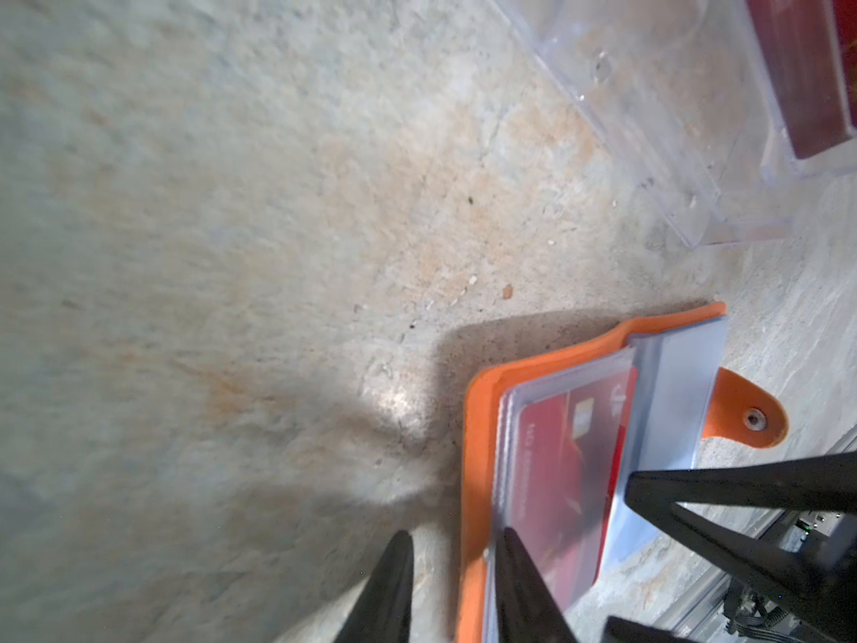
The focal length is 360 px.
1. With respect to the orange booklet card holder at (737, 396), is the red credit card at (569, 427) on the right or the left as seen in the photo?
left
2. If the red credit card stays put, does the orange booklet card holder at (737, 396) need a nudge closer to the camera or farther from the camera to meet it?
closer
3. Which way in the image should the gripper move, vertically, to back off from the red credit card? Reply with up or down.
down
